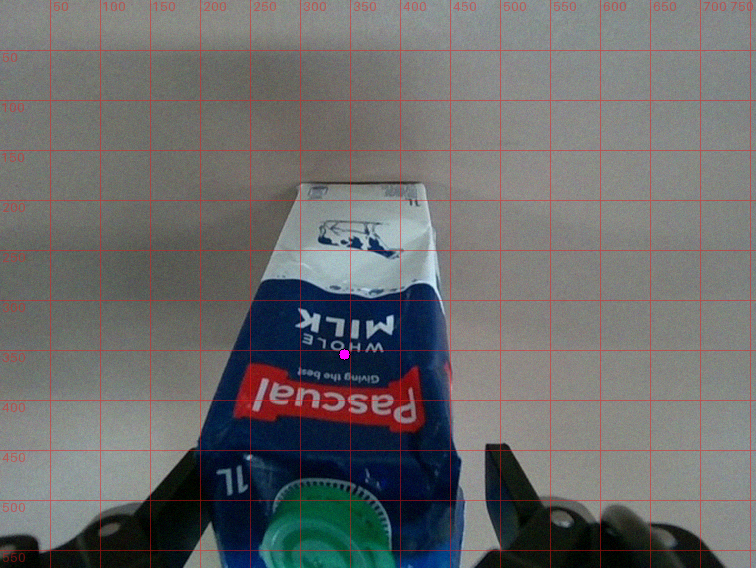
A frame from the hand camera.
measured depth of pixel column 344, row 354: 0.147 meters
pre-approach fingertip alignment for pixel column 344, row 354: 0.001 meters to the left, then 0.039 meters up
